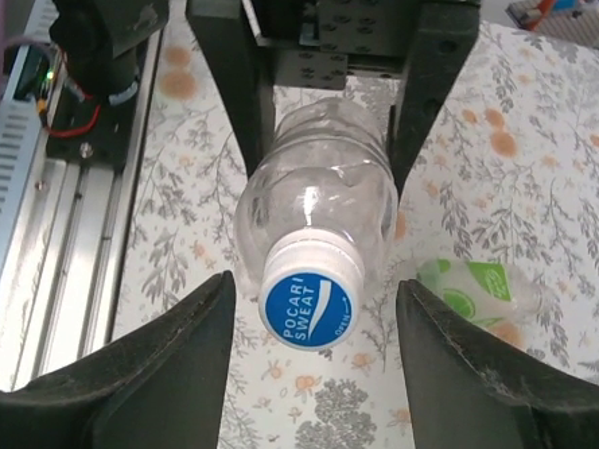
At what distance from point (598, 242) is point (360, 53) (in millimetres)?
531

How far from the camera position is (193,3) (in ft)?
0.640

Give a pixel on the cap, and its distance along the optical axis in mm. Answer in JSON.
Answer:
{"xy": [310, 301], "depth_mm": 148}

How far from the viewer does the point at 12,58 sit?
53.8 centimetres

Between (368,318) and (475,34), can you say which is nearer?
(475,34)

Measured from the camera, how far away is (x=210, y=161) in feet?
1.779

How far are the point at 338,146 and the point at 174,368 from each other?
0.130m

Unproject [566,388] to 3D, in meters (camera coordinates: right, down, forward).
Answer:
(0.037, 0.023, 0.071)

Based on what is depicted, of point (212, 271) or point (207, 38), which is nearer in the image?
point (207, 38)

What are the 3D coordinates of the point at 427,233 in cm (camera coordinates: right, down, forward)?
(13.9, 1.0, 57.2)

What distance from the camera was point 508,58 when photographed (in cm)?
74.9

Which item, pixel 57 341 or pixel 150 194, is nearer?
pixel 57 341

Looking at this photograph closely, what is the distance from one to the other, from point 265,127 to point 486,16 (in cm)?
75.0

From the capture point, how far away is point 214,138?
556mm

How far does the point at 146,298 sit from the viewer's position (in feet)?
1.518

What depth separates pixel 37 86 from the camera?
20.81 inches

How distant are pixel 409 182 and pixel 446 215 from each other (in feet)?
0.179

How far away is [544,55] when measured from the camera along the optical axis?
30.60 inches
